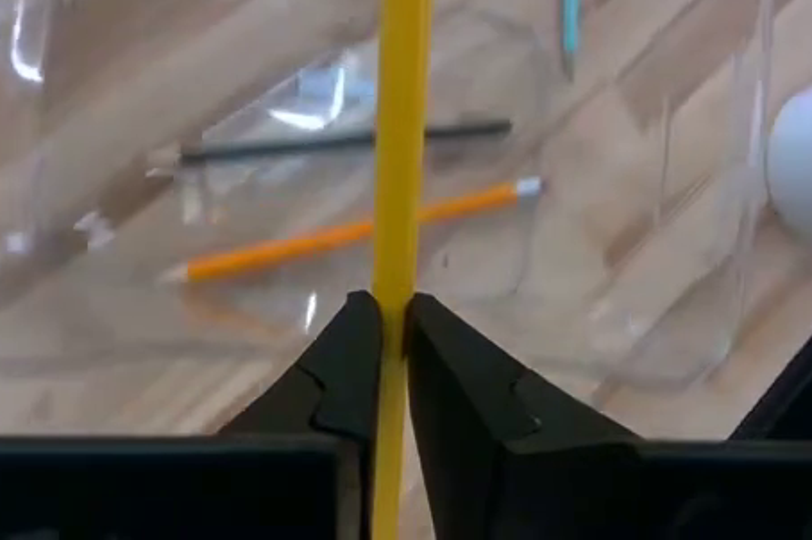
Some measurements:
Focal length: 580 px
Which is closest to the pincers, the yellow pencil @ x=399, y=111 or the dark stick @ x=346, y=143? the yellow pencil
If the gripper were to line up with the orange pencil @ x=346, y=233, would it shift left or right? left
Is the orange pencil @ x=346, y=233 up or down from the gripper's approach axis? down
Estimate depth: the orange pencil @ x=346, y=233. 10.5 inches
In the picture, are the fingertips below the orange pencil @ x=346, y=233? yes
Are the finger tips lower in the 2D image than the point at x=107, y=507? no
